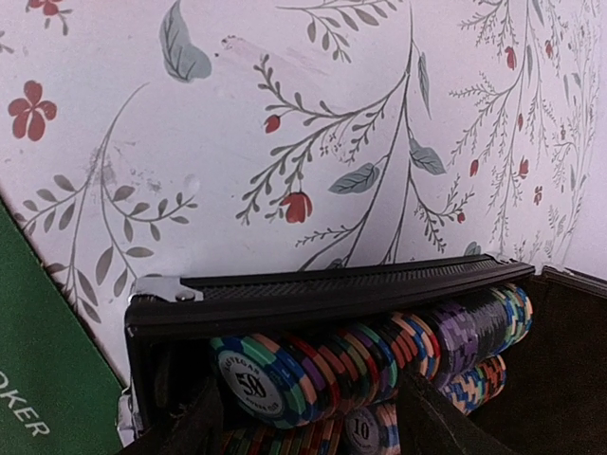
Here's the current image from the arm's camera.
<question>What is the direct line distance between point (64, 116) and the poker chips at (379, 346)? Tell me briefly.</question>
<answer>Somewhere around 12.2 centimetres.</answer>
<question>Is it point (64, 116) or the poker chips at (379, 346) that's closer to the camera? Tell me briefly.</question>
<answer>Point (64, 116) sits closer.</answer>
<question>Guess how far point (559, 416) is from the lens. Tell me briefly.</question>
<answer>14.7 centimetres or so.</answer>
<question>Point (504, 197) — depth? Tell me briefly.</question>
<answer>17.8 centimetres or so.</answer>
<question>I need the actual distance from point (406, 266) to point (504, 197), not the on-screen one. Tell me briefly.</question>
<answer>Around 9.6 centimetres.</answer>
